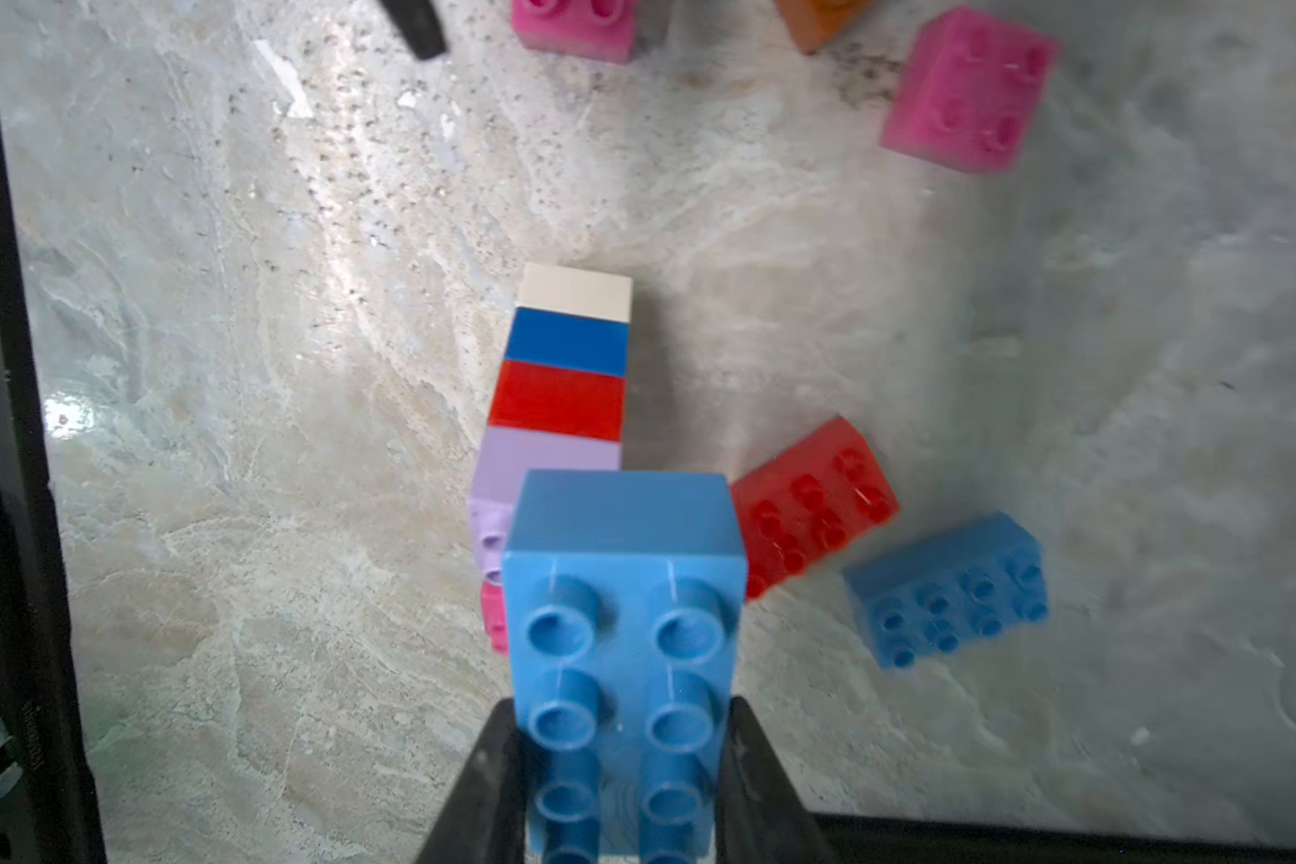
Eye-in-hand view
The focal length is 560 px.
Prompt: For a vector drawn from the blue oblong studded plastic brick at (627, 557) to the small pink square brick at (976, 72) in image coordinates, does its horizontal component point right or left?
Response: Right

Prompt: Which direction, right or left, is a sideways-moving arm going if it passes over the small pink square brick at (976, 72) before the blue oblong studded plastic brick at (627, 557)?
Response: Left

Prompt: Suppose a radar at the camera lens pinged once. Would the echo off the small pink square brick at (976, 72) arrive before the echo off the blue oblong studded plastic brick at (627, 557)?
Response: No

